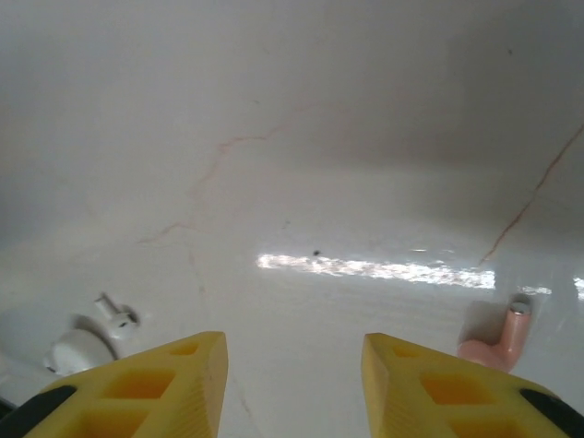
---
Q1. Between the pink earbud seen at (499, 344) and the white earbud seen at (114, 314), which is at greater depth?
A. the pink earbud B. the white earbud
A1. B

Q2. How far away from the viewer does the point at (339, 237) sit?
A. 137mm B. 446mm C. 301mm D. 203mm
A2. A

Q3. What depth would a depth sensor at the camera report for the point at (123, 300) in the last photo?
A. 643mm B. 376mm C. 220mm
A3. C

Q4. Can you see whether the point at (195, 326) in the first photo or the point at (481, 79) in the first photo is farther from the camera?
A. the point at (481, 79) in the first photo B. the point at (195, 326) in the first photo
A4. B

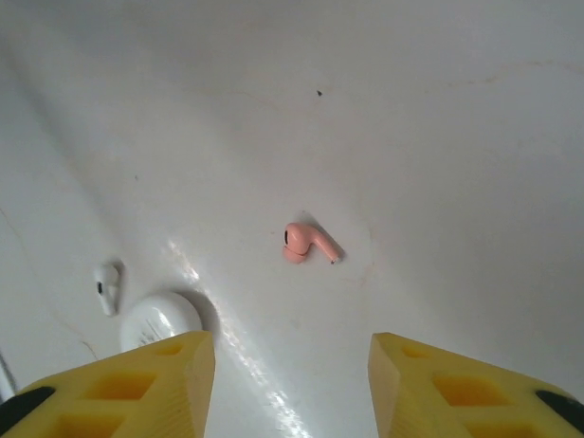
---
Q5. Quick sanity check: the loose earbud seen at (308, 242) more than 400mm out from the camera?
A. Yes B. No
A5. B

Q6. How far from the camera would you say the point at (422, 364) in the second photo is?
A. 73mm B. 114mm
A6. A

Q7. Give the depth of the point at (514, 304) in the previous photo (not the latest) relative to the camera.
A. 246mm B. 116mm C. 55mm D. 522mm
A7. B

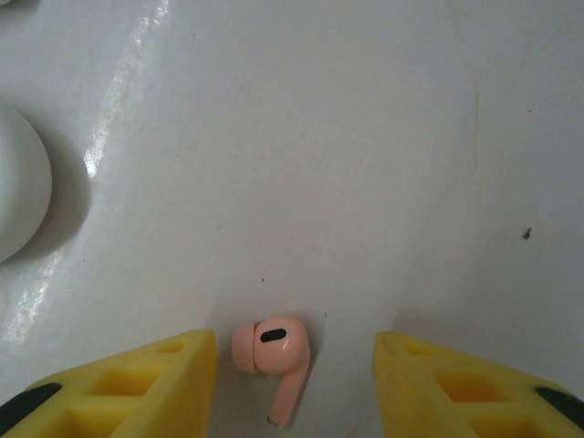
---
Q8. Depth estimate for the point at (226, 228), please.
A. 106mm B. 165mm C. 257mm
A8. A

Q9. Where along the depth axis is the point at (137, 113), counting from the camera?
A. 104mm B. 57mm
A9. A

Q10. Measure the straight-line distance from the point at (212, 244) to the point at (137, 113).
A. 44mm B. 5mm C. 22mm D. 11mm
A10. A

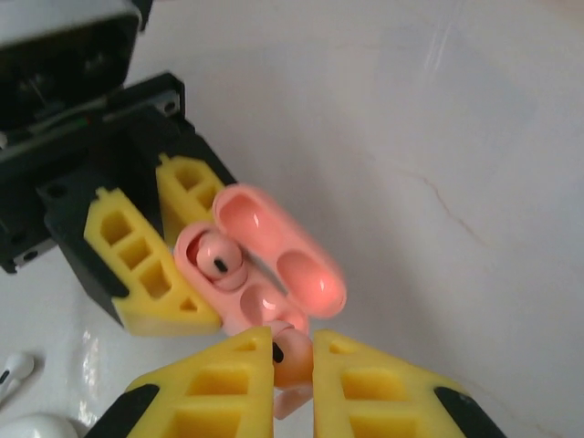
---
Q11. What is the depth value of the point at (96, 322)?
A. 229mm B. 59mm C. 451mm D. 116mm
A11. A

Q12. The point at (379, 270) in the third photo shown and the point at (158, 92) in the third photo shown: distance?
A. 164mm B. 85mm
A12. B

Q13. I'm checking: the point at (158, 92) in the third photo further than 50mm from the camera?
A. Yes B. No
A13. A

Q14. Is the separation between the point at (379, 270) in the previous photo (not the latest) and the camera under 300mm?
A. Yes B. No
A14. A

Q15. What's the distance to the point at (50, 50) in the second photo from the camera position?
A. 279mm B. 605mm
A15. A

